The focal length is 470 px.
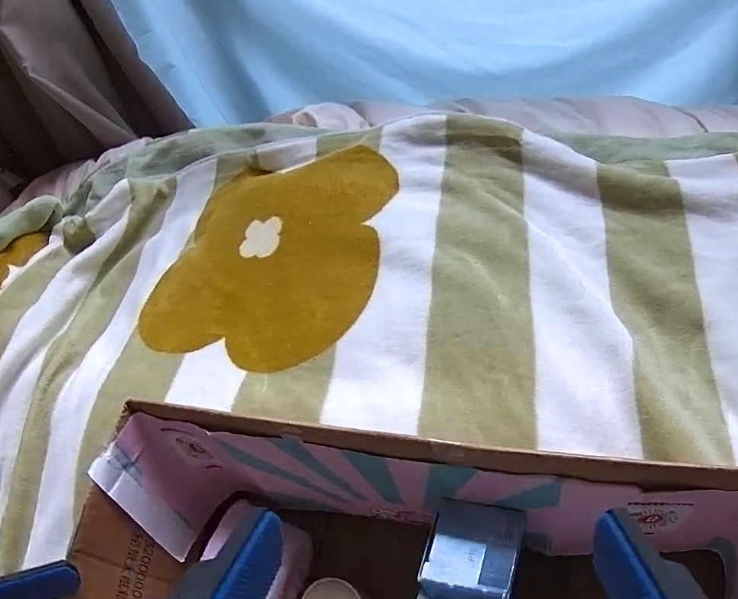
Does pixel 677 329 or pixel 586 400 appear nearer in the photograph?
pixel 586 400

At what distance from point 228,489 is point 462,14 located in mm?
743

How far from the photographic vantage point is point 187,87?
85.4 centimetres

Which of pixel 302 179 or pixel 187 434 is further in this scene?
pixel 302 179

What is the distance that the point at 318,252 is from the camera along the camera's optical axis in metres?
0.400

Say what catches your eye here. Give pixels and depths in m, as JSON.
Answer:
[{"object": "blue carton", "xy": [472, 551], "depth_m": 0.165}]

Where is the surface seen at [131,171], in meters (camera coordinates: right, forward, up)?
(-0.334, 0.586, 0.192)

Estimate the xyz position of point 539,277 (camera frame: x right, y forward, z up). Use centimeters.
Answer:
(12.4, 33.1, 1.9)

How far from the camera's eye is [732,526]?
13.3cm

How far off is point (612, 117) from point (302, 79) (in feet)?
1.831

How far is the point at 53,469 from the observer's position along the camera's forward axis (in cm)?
32.7

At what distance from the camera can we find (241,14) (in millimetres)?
728

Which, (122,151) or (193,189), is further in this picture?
(122,151)

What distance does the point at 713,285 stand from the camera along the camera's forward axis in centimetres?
28.5

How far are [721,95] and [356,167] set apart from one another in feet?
2.113

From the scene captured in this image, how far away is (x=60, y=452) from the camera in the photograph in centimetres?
33.2

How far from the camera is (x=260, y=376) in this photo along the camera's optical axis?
1.118 feet

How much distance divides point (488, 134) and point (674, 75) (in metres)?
0.465
